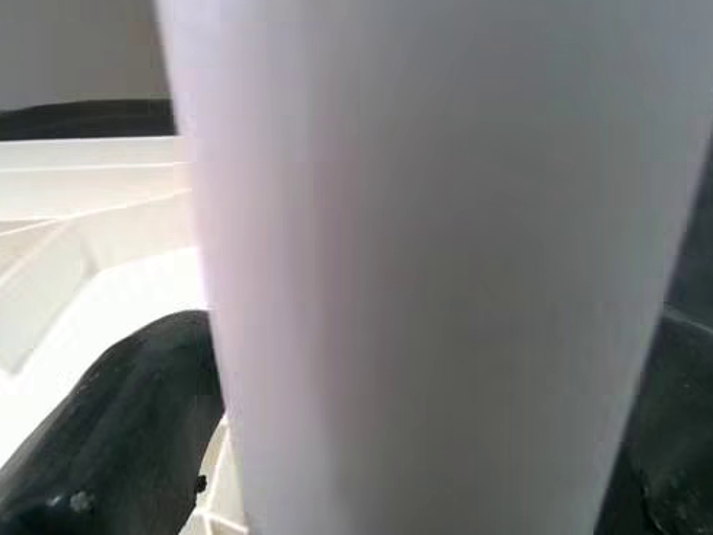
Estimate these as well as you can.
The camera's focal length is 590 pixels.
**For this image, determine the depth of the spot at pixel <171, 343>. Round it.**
It's roughly 8 cm from the lens.

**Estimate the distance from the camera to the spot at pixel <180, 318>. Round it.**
It's about 8 cm away.

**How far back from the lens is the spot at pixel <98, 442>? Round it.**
It's roughly 6 cm from the lens.

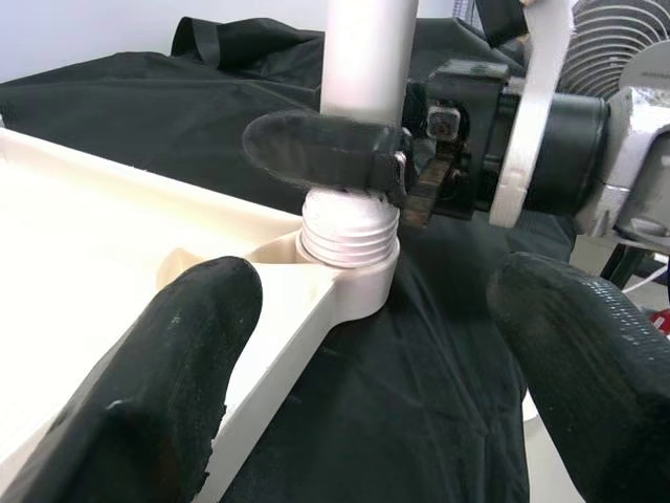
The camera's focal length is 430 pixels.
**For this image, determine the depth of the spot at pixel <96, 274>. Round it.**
It's roughly 24 cm from the lens.

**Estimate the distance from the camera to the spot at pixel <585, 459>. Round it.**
It's about 7 cm away.

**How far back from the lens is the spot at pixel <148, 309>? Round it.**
It's roughly 7 cm from the lens.

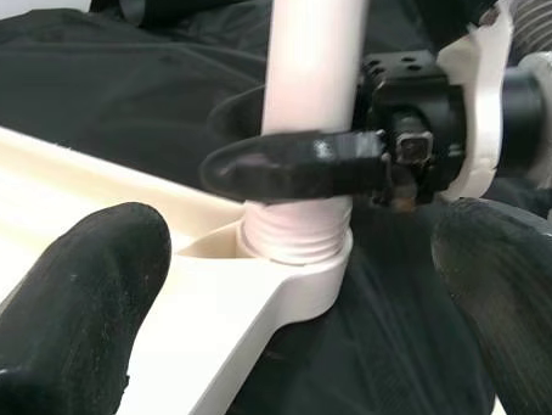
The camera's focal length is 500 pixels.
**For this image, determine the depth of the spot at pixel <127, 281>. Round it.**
It's roughly 8 cm from the lens.

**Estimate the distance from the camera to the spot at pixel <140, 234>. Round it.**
It's about 9 cm away.

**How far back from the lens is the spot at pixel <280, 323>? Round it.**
It's roughly 22 cm from the lens.

